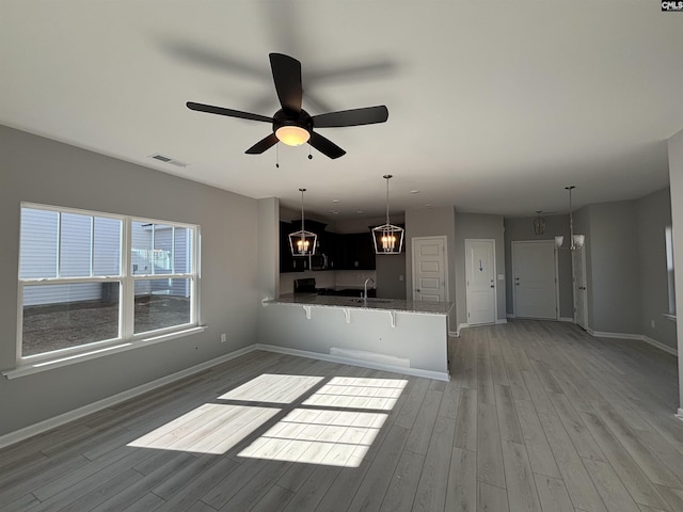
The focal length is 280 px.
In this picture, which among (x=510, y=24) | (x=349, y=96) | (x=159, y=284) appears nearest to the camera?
(x=510, y=24)

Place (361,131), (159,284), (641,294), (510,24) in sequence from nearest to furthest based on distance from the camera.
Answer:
(510,24), (361,131), (159,284), (641,294)

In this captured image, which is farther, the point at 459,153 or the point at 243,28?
the point at 459,153

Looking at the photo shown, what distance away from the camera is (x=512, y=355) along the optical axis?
14.6 ft

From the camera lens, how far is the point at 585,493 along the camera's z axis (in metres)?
1.79

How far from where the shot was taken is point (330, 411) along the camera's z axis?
2859mm

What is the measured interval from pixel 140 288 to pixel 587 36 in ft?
14.8

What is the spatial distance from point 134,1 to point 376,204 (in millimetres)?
4686

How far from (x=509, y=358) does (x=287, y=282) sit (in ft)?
14.2

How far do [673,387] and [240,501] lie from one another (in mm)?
4697

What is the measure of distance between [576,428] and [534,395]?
64 cm

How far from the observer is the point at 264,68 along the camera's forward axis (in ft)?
5.64

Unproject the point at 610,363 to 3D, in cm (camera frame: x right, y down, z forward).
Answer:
(392, 156, 405)

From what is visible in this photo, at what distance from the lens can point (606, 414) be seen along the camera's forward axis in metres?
2.71

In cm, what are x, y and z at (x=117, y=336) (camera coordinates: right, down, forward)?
(-255, 92, 318)

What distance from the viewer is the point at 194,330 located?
153 inches

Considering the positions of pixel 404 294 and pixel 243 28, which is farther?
pixel 404 294

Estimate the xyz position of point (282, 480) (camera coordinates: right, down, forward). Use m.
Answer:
(-0.41, 1.57, 1.94)

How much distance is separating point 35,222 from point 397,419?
12.7ft

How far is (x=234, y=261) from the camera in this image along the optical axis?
4.59 meters

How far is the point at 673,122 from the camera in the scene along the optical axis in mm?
2395

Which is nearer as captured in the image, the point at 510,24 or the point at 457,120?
the point at 510,24

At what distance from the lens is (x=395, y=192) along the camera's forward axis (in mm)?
4723
